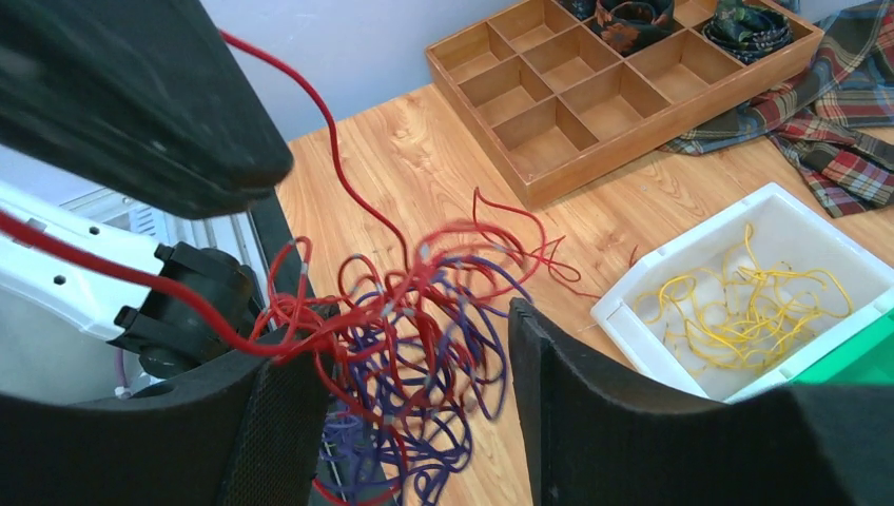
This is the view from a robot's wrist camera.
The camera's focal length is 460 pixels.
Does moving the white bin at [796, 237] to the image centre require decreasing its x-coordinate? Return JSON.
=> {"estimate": "yes"}
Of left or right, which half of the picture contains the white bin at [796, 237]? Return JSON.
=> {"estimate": "right"}
